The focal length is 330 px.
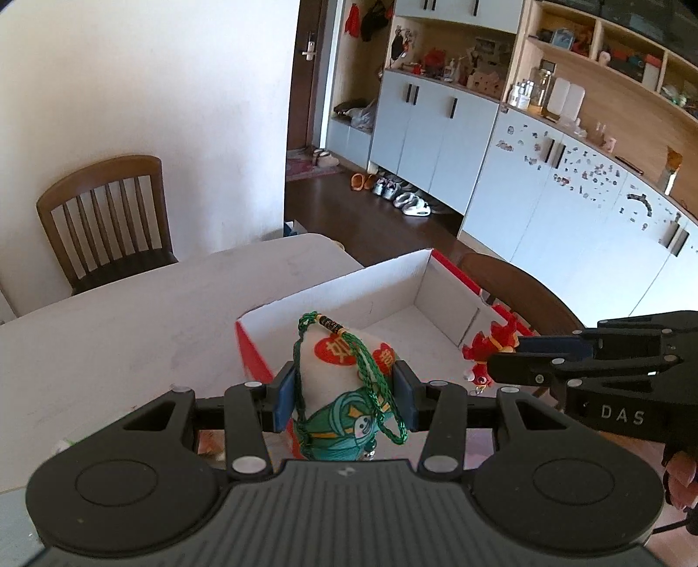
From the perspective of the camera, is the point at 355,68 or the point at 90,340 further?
the point at 355,68

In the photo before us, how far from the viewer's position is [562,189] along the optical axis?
55.03 inches

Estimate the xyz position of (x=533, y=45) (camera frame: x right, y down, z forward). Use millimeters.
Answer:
(1103, -1445, 1247)

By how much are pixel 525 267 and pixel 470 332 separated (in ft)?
5.38

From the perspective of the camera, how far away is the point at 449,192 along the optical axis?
203.9 centimetres

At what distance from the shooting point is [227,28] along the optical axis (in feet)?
2.46

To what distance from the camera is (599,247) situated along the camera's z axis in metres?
1.33

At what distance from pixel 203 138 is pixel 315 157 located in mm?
1899

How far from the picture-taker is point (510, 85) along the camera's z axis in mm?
1404

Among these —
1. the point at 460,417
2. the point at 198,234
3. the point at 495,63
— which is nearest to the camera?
the point at 460,417

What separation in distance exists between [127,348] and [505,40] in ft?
7.95

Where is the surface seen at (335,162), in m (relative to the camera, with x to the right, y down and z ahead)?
(-0.083, -1.162, 2.764)

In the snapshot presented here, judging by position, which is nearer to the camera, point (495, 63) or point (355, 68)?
point (495, 63)

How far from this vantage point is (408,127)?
6.845ft

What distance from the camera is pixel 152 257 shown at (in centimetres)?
98.9

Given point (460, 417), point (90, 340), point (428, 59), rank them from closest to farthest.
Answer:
point (460, 417), point (90, 340), point (428, 59)

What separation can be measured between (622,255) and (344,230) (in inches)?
65.77

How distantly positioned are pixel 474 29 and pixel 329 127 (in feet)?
5.34

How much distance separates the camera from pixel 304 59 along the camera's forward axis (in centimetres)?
235.1

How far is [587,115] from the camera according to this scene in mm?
1310

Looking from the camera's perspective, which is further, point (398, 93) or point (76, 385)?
point (398, 93)

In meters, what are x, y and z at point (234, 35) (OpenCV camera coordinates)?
(-0.362, -0.845, 0.783)

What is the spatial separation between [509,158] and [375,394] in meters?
1.91
